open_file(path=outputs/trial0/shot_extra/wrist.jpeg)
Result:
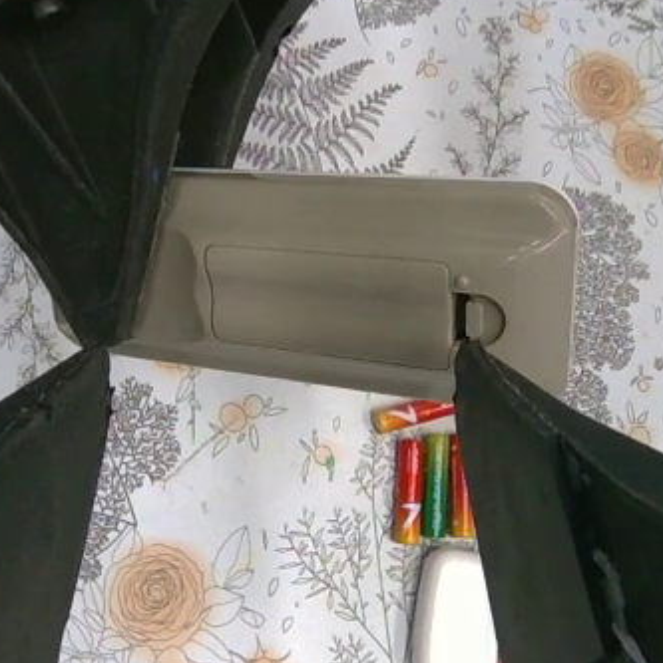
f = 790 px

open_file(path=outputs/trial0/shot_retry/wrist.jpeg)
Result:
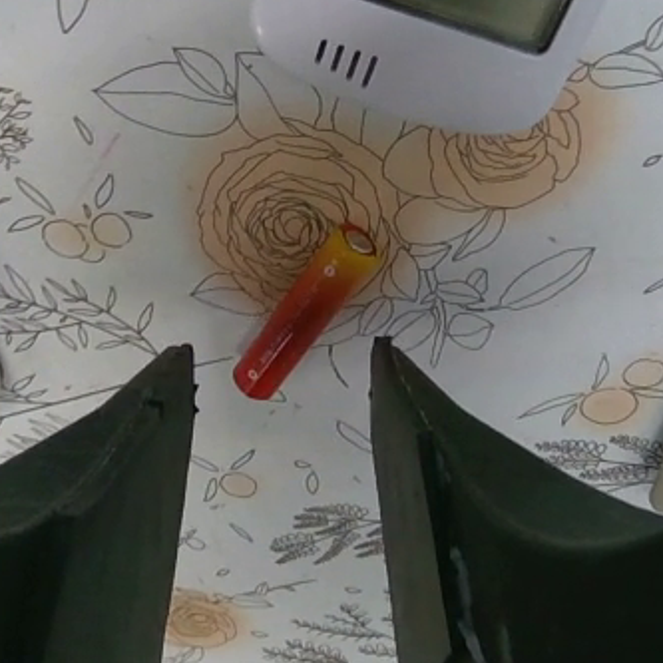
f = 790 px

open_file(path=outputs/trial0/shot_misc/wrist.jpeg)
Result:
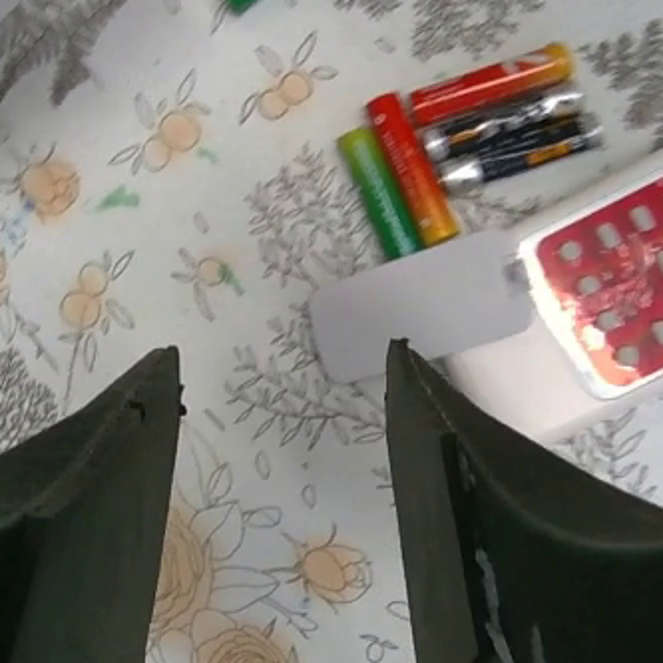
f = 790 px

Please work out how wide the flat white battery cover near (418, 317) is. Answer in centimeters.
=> 3 centimetres
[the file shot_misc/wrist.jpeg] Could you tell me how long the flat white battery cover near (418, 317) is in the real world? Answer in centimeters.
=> 6 centimetres
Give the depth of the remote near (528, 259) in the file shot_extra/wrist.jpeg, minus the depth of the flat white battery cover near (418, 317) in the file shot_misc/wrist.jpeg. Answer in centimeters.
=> -5 centimetres
